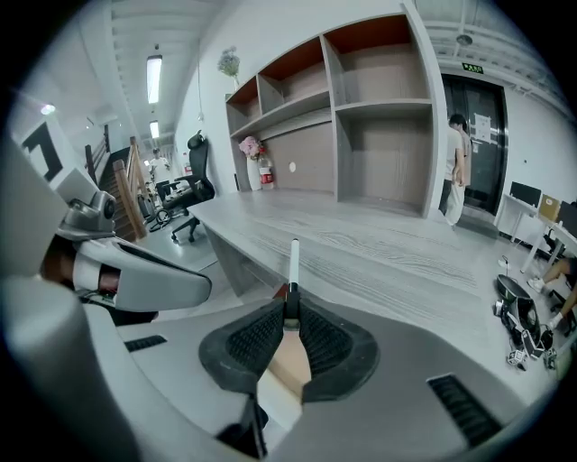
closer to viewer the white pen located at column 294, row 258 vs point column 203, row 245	The white pen located at column 294, row 258
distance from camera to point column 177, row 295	7.6cm
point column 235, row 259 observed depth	87.0cm
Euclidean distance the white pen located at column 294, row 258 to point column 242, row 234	16.3cm
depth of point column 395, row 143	31.2cm
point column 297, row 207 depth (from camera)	38.4cm
